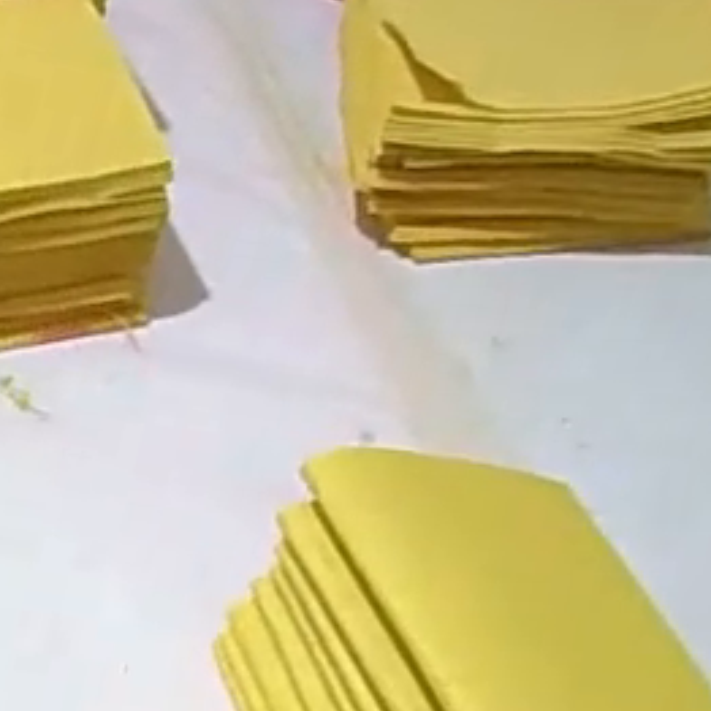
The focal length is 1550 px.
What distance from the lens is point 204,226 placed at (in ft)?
2.403

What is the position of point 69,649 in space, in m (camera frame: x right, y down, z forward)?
(-0.104, 0.107, 0.552)

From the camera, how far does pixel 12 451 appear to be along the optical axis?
1.992ft

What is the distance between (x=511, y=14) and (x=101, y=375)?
11.01 inches

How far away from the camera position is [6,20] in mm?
664

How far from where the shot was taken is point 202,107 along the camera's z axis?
0.828 m

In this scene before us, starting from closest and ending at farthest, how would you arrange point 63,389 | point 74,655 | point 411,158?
point 74,655 < point 63,389 < point 411,158

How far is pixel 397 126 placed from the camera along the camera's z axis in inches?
27.77

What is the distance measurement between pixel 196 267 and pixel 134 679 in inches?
8.60

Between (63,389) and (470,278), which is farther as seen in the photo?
(470,278)

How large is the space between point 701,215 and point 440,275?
0.128 metres

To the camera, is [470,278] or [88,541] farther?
[470,278]

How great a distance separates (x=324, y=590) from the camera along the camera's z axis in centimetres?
49.4

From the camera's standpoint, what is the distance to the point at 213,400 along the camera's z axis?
0.645m

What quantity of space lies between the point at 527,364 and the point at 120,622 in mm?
219

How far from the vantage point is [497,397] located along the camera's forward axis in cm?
66.0

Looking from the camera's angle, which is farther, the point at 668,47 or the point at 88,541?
the point at 668,47

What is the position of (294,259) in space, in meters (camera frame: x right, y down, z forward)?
(-0.029, -0.045, 0.727)

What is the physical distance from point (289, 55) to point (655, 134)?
243 mm

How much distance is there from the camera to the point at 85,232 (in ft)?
2.085

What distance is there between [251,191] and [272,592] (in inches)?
11.46

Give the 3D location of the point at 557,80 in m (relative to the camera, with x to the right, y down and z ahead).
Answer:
(0.098, -0.134, 0.777)

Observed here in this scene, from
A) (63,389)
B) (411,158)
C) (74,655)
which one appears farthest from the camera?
(411,158)
